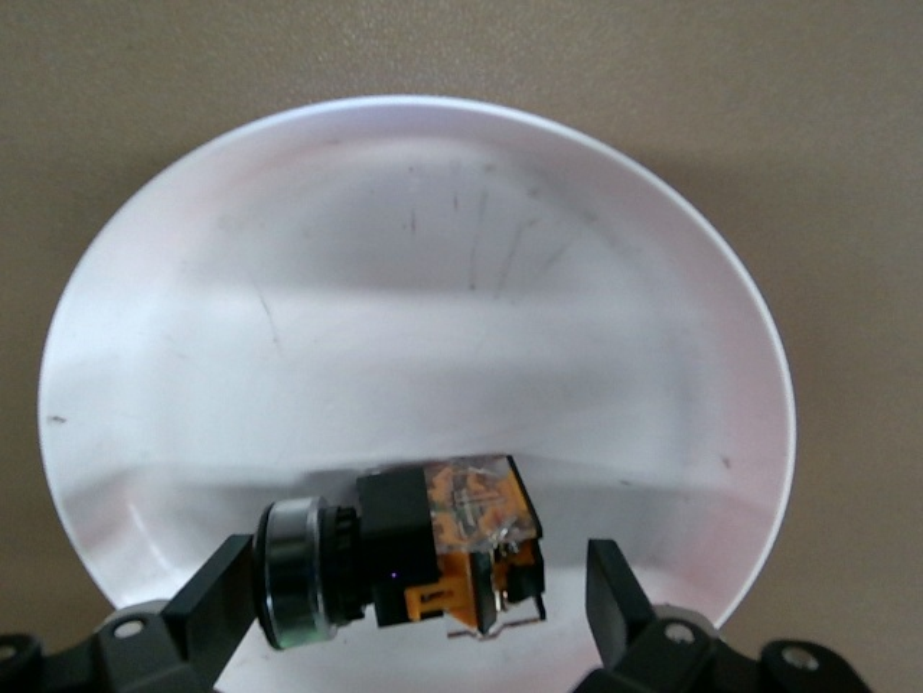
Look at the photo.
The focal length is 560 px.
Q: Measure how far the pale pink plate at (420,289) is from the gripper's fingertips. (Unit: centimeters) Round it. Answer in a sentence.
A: From the fingertips, the distance to the pale pink plate at (420,289) comes to 8 cm.
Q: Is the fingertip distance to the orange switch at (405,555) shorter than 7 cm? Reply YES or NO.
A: YES
